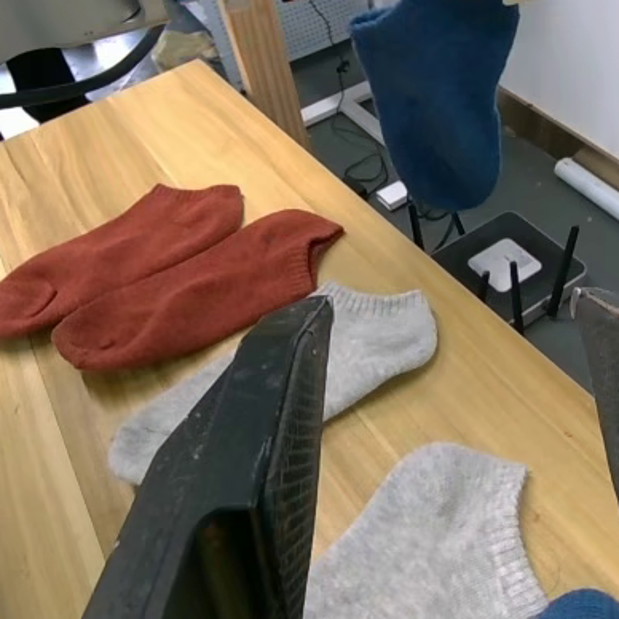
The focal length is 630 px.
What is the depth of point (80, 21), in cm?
23.8
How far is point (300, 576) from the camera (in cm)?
7.3
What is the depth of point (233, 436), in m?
0.065
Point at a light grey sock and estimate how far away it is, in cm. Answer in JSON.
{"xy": [434, 557], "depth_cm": 26.8}
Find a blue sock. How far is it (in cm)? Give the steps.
Pixel: (426, 107)
Opposite edges: (376, 104), (504, 63)
Size in pixels = sqrt((504 - 376)^2 + (104 - 63)^2) = 134 px
Actual size: about 8.1 cm
Depth = focal length * actual size / size in pixels = 630 * 8.1 / 134 = 38.1 cm
